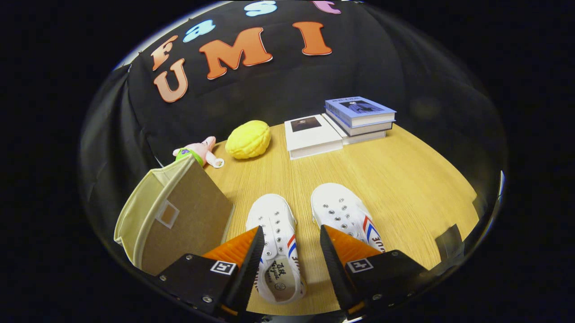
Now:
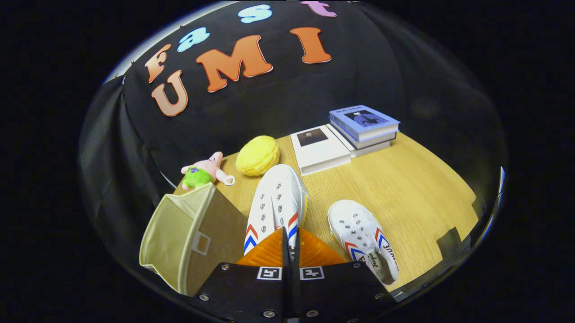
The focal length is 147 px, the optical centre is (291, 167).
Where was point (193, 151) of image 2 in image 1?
[188, 136]
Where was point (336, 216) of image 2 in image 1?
[320, 200]
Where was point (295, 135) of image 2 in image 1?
[289, 122]
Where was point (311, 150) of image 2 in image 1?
[302, 135]
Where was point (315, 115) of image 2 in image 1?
[312, 106]
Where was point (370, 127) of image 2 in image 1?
[364, 114]
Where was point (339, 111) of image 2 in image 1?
[335, 100]
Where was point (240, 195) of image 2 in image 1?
[226, 177]
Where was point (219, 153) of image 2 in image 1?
[212, 138]
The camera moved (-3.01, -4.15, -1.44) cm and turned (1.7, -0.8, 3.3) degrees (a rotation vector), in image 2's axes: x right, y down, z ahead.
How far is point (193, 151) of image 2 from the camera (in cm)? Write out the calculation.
Same point in image 1: (188, 136)
Lens distortion: too large to triangulate
Estimated depth: about 79.2 cm
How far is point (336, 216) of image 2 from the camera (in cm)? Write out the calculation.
Same point in image 1: (320, 200)
Lens distortion: too large to triangulate
Estimated depth: about 25.1 cm
